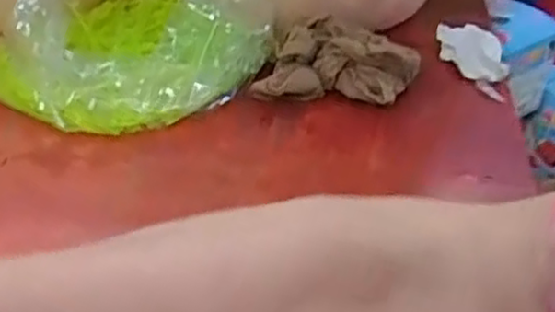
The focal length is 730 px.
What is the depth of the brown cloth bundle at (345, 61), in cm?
58.9
